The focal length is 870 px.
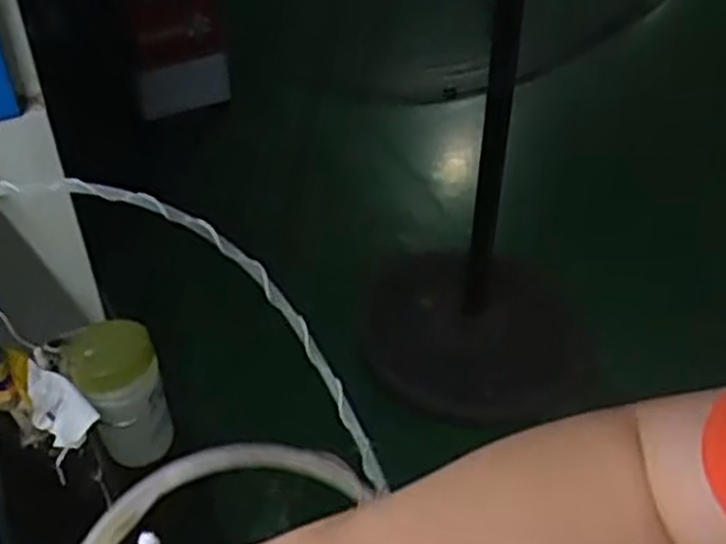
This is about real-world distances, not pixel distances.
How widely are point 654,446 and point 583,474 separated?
32mm

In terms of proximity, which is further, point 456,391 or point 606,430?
point 456,391

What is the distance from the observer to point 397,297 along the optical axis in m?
1.681

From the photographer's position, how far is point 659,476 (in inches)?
14.02

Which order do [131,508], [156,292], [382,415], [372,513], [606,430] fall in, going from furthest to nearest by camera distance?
1. [382,415]
2. [156,292]
3. [606,430]
4. [372,513]
5. [131,508]

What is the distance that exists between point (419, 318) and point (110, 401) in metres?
1.018

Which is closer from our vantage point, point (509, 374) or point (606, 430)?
point (606, 430)

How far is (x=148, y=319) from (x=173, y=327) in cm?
3.9

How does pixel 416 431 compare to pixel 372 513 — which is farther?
pixel 416 431

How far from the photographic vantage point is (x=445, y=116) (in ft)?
7.784

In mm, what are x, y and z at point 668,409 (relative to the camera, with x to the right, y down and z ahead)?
(127, 58, 388)

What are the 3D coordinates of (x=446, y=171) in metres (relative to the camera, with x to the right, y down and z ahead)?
(0.254, -0.312, 2.740)

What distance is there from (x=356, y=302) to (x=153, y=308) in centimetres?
51.2

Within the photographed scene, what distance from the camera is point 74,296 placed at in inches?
44.90

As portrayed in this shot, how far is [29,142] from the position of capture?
938mm

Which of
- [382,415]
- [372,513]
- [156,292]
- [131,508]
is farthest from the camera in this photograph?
[382,415]

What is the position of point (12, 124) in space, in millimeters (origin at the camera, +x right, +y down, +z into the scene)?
(-379, -159, 907)

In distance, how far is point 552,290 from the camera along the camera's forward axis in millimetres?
1757

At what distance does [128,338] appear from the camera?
750 mm

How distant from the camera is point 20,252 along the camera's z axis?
1057 mm

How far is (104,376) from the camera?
0.717 m

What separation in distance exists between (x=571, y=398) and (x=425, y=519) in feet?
5.063

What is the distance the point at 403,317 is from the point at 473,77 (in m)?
0.466
